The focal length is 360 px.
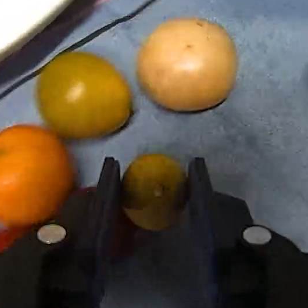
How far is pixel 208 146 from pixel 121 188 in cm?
5.5

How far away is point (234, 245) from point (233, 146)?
8.1cm

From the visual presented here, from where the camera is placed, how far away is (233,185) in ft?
0.506

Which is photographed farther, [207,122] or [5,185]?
[207,122]

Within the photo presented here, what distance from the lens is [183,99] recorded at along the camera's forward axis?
0.149 meters

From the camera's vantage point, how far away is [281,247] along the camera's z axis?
0.257 ft

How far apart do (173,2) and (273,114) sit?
3.11 inches

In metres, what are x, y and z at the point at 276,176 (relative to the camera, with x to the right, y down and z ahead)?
(0.054, 0.012, 0.153)

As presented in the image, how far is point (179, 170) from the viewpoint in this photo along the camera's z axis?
5.00 inches

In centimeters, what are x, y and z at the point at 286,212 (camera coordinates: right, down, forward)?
(5.7, 2.7, 14.8)

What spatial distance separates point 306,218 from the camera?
147 millimetres

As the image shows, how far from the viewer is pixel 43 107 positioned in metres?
0.141

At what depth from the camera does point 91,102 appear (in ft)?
0.462

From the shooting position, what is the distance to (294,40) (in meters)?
0.167

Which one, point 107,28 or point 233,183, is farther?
point 107,28

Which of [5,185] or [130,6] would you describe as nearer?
[5,185]

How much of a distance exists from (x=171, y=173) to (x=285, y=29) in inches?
4.08
